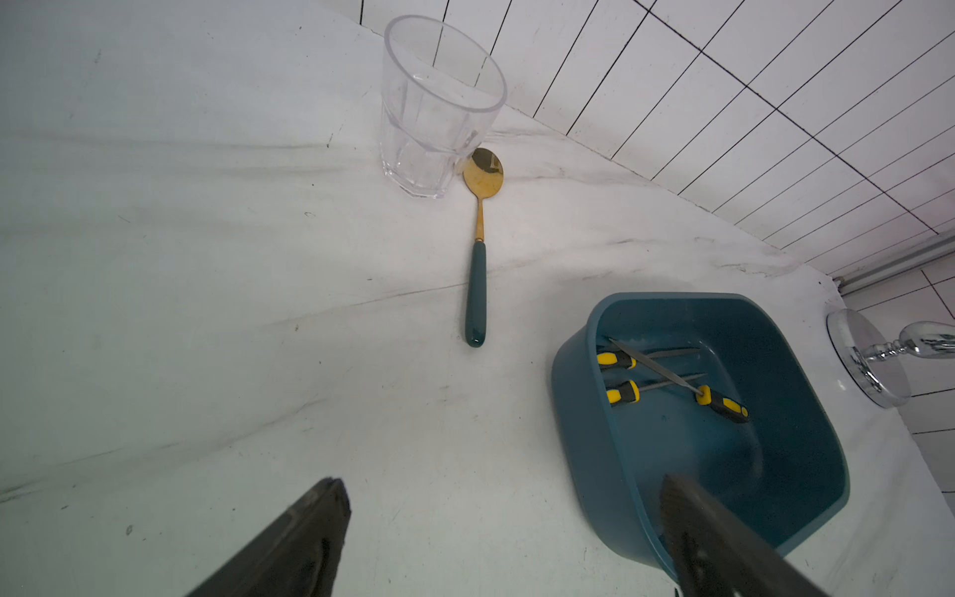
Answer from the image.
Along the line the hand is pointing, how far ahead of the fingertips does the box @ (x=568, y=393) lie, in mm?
111mm.

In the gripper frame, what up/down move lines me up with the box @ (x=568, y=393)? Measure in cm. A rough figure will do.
Down 7cm.

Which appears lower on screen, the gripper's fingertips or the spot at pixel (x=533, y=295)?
The gripper's fingertips.

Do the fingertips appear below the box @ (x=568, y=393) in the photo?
Yes.

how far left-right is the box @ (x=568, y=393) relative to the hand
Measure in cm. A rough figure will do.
Right 5cm.

